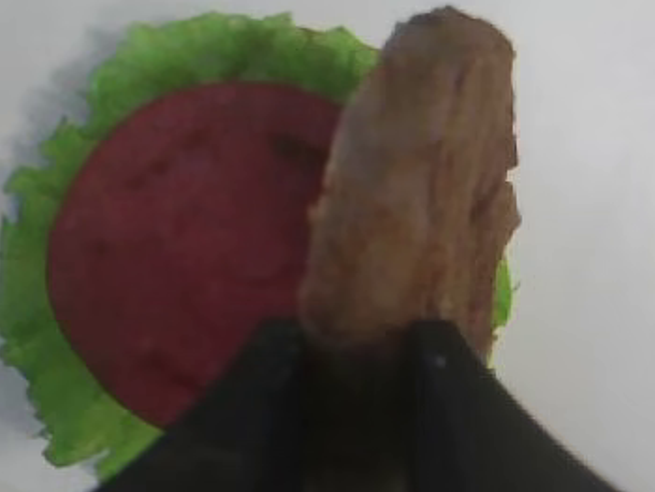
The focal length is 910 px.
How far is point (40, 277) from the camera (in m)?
0.211
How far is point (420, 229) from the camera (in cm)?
11.5
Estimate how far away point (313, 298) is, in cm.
11.5
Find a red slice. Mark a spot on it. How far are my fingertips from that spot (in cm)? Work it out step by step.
Where the fingertips would meet: at (357, 388), depth ≈ 12.2 cm
Red slice: at (178, 238), depth ≈ 20.8 cm
Forward = object depth - fingertip depth = 20.8 - 12.2 = 8.6 cm
Right of the fingertips ≈ -4.1 cm
Down from the fingertips ≈ -1.7 cm
Distance = √(forward² + right² + down²) = √(8.6² + (-4.1)² + (-1.7)²) = 9.7 cm
